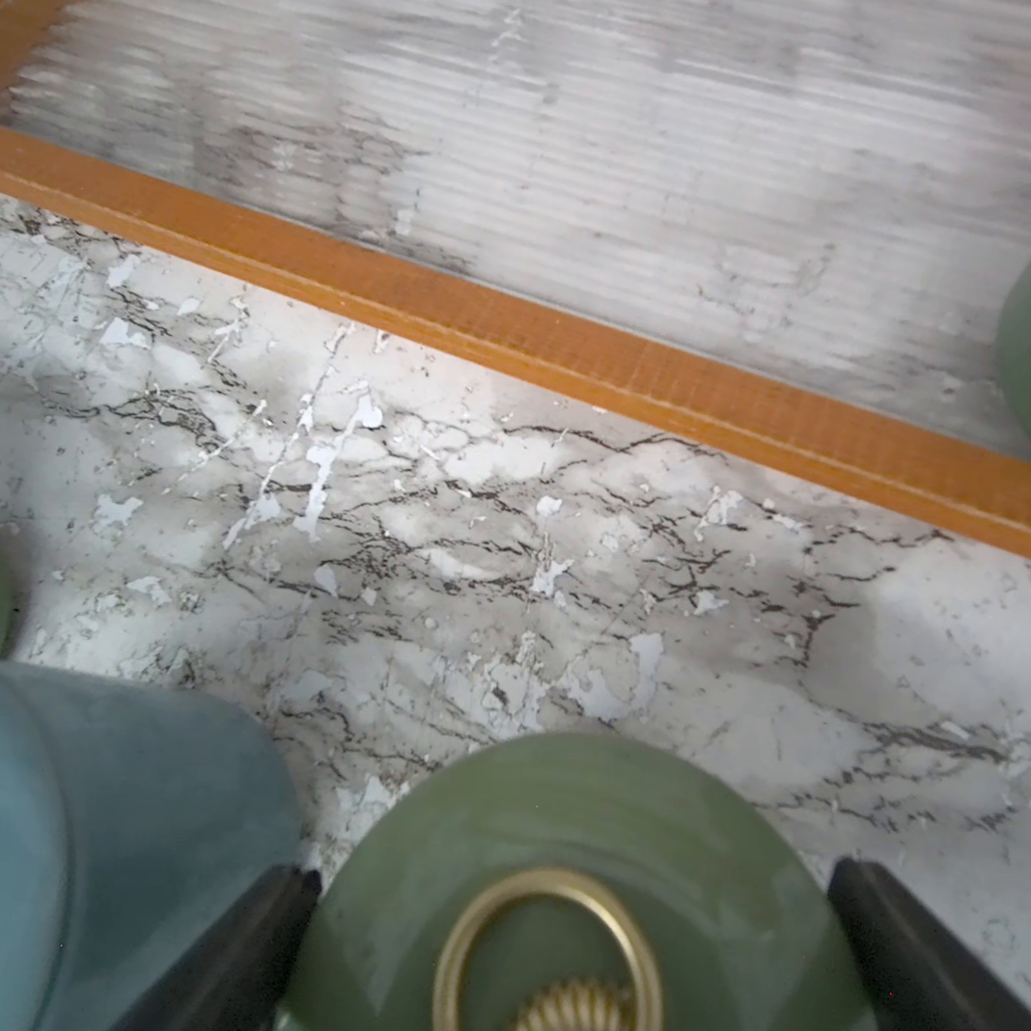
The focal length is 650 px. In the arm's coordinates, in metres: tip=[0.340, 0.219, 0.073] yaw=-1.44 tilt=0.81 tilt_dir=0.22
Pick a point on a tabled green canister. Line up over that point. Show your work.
Tabled green canister: at (569, 816)
Going straight down, the gripper lands at: (591, 913)
Offset right in the image ≈ -0.001 m
Offset up in the image ≈ 0.012 m
Image right, in the arm's axes = (cos(yaw), sin(yaw)) = (cos(-1.44), sin(-1.44)) = (0.130, -0.991)
Image up, in the arm's axes = (-sin(yaw), cos(yaw)) = (0.991, 0.130)
Move = offset right × image right + offset up × image up = -0.001 × (0.130, -0.991) + 0.012 × (0.991, 0.130) = (0.012, 0.003) m
New position = tip + move = (0.340, 0.219) + (0.012, 0.003) = (0.352, 0.222) m
Length of the move = √(0.012² + 0.003²) = 0.012 m
Already lined up (within 0.02 m)? 0.012 < 0.02, so yes
